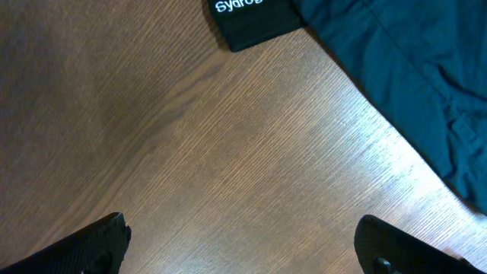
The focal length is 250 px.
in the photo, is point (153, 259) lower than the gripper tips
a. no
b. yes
b.
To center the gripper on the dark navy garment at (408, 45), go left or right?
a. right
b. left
a.
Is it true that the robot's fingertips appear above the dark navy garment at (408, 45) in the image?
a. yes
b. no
b.
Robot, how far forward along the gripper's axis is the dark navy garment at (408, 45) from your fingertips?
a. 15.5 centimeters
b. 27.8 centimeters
a.
